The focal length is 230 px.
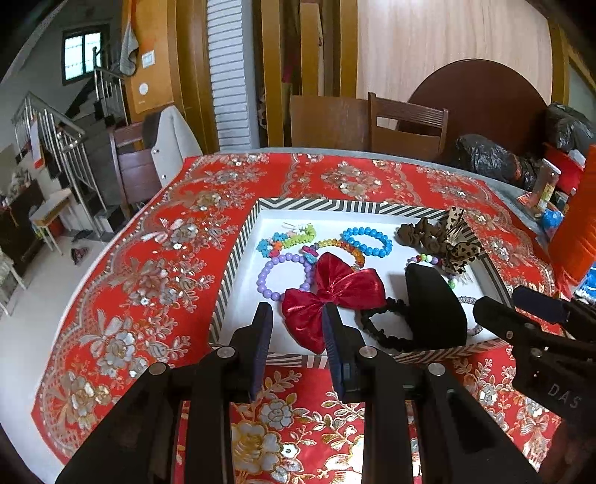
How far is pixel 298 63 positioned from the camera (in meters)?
0.847

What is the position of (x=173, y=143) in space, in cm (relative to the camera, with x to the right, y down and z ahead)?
(-51.1, -43.8, 76.1)

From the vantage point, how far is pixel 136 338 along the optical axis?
0.198 metres

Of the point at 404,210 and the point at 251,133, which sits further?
the point at 251,133

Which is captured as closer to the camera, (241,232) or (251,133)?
(241,232)

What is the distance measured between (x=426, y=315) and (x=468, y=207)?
1.196 ft

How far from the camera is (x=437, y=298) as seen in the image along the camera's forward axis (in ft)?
0.631

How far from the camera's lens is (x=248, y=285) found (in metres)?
0.256

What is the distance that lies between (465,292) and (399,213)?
15.4 centimetres

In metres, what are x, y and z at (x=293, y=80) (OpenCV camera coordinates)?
(-0.026, -0.855, 0.926)

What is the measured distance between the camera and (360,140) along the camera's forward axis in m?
0.910

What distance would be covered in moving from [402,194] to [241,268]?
344 mm

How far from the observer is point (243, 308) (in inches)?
9.14

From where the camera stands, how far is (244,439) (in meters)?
0.136

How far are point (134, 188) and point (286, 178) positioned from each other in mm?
880

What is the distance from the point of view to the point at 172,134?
739 mm

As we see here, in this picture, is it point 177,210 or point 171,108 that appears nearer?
point 177,210

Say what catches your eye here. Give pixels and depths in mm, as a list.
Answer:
- striped tray (238,256): 257 mm
- red bow (331,293): 221 mm
